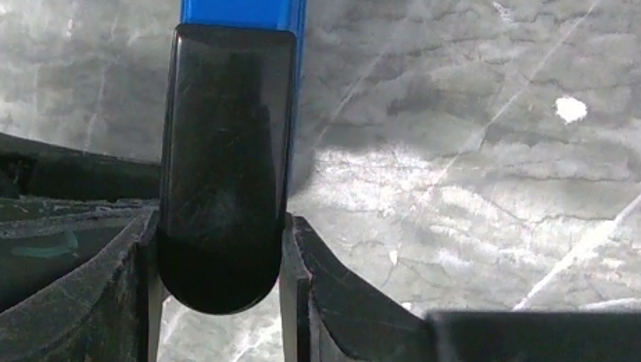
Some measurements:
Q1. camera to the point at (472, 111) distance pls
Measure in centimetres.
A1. 17.0

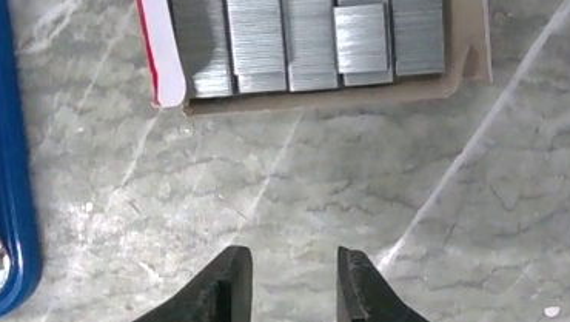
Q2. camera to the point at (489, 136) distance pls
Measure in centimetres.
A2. 17.6

